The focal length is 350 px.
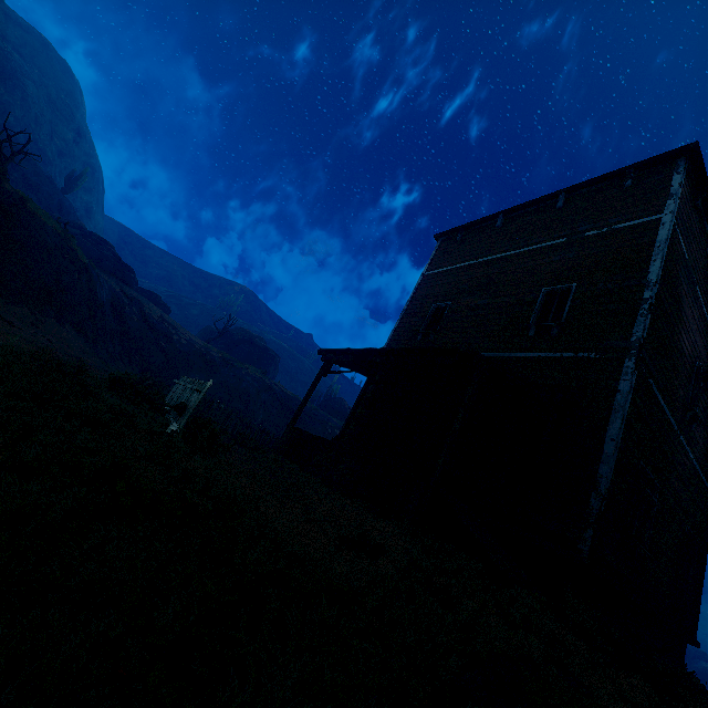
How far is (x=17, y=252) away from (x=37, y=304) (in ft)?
7.13

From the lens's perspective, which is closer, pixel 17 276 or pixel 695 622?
pixel 695 622

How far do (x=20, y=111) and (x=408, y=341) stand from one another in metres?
56.8

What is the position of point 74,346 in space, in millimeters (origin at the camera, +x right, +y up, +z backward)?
(-10769, 277, -13648)

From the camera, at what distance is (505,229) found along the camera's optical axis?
12.6 meters

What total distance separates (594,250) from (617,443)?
537 centimetres

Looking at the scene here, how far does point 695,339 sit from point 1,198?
80.2 ft

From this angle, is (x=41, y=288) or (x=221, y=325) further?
(x=221, y=325)

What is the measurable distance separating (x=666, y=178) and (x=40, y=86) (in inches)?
2768

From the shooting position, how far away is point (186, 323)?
62.3 meters

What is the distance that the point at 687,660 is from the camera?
3975 cm

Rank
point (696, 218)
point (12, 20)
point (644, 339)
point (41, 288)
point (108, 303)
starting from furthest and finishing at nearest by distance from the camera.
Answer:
1. point (12, 20)
2. point (108, 303)
3. point (41, 288)
4. point (696, 218)
5. point (644, 339)

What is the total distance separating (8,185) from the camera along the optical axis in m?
15.4

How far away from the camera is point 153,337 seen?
1033 inches

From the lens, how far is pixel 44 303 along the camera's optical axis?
13977 millimetres

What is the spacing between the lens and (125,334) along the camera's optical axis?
2330cm

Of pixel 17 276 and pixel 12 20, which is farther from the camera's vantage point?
pixel 12 20

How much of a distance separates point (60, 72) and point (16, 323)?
71.4m

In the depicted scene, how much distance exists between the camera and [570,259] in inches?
382

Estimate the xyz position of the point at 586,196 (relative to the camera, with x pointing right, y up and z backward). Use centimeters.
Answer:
(699, 473, -1062)

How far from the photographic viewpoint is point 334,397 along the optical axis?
4116 centimetres

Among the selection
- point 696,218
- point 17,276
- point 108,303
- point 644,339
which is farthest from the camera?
point 108,303

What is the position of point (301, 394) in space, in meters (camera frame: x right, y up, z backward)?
(-9.08, -6.98, -61.16)
